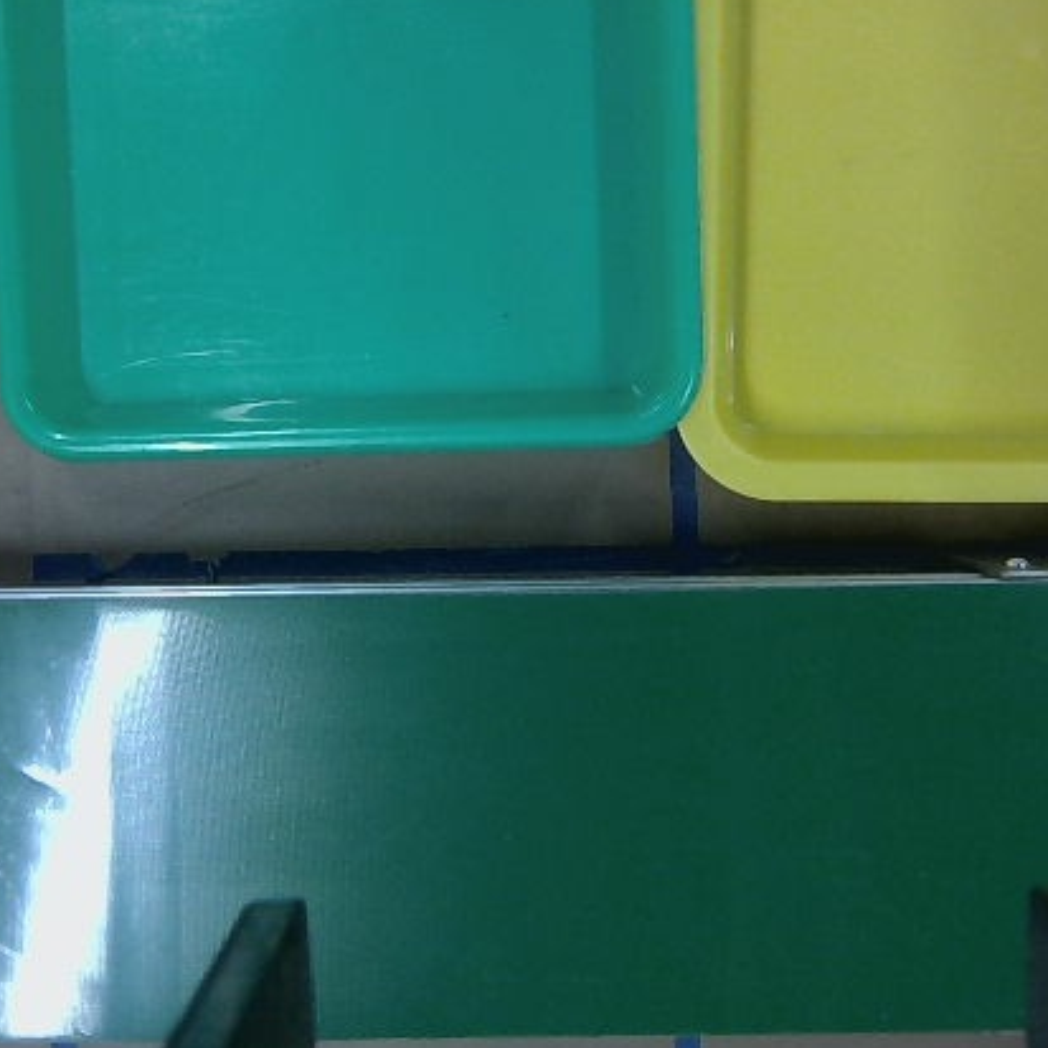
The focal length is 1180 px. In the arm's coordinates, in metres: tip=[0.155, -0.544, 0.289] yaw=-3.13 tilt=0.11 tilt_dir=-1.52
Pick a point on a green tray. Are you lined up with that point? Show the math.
Green tray: at (346, 153)
Spot straight below the gripper: (617, 677)
Error right in the picture ≈ -0.093 m
Error up in the picture ≈ 0.185 m
Picture right, in the arm's axes = (cos(yaw), sin(yaw)) = (cos(-3.13), sin(-3.13)) = (-1.000, -0.012)
Picture up, in the arm's axes = (-sin(yaw), cos(yaw)) = (0.012, -1.000)
Move = error right · picture right + error up · picture up = -0.093 · (-1.000, -0.012) + 0.185 · (0.012, -1.000) = (0.095, -0.184) m
Goal = tip + move = (0.155, -0.544) + (0.095, -0.184) = (0.250, -0.728) m
Distance to move = √(0.095² + (-0.184)²) = 0.207 m
Lined up (within 0.02 m)? 0.207 ≥ 0.02, so no
